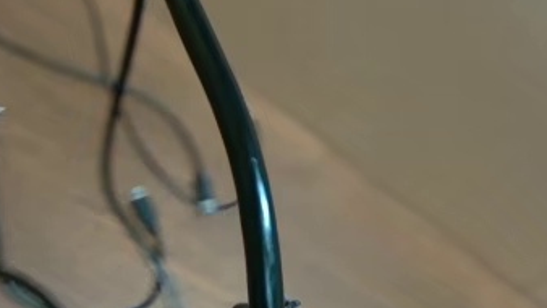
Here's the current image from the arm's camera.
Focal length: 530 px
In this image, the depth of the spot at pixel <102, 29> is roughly 0.57 metres.
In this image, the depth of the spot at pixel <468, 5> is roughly 0.51 metres.
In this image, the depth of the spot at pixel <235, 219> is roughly 0.54 metres.
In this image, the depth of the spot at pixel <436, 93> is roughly 0.59 metres.
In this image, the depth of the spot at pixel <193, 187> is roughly 0.53 metres.
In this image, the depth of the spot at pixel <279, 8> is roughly 0.58 metres.
